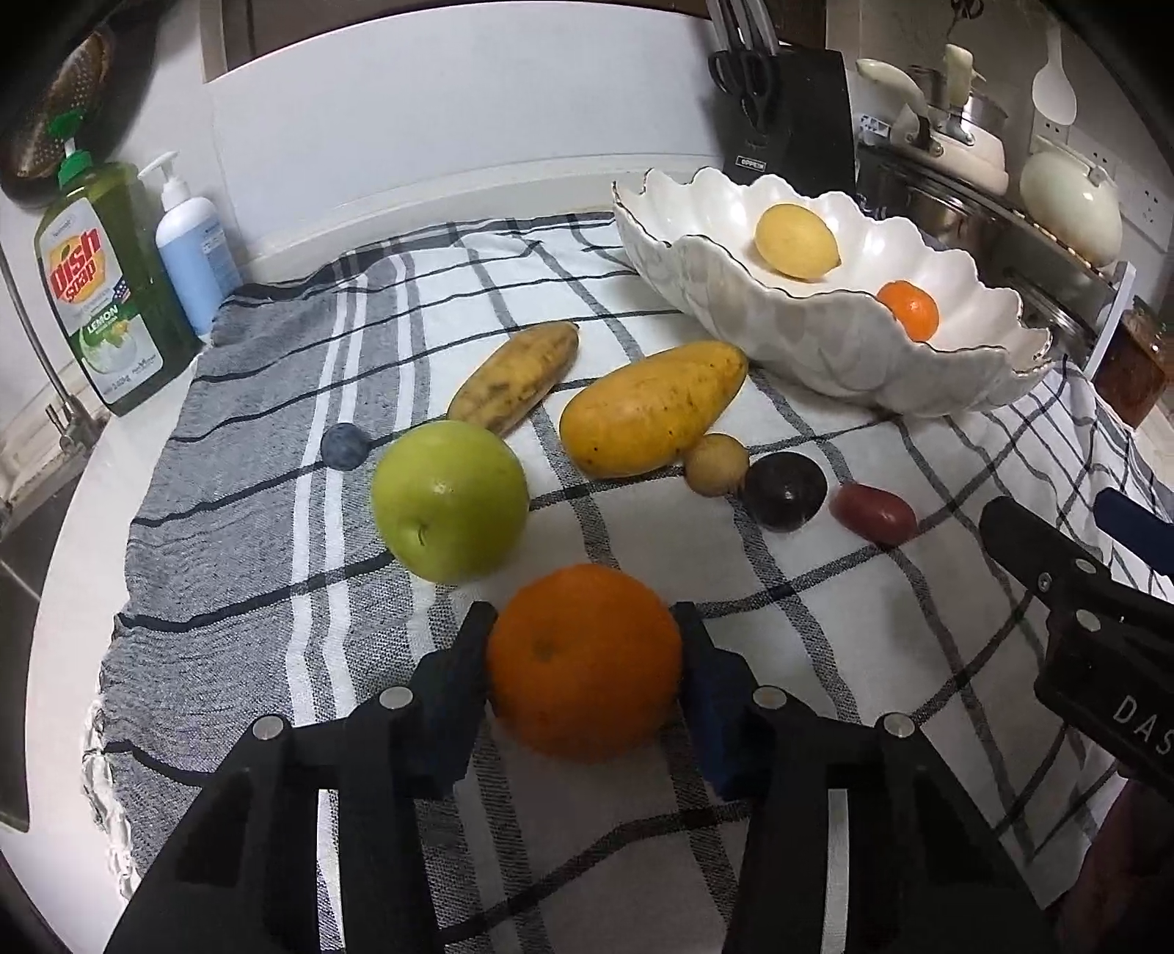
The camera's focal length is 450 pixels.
(1) Where would you grab the dark plum, its left or right side, to pull it in toward the middle of the image? Return JSON.
Solution: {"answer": "left"}
(2) Moving the banana and the green apple only sideways so that one eclipses the other as seen from the camera, which gets eclipsed, the banana or the green apple? Return JSON.
Solution: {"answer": "the banana"}
(3) From the camera's view, which way should the blue berry not be slid if it is meant to get closer to the dark plum sideways: left or right? Return JSON.
Solution: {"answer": "left"}
(4) To stop the red fruit at column 874, row 514 from being pushed sideways into the banana, which side of the red fruit at column 874, row 514 should a stopper go on, left or right, as the camera sees it? Return JSON.
Solution: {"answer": "left"}
(5) For someone facing the camera, would it be right to tell them the banana is on their right compared to the red fruit at column 874, row 514? Return JSON.
Solution: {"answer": "yes"}
(6) The small tan fruit at column 716, row 463 is not as close as the green apple to which side edge of the photo, right or left? Return JSON.
Solution: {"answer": "left"}
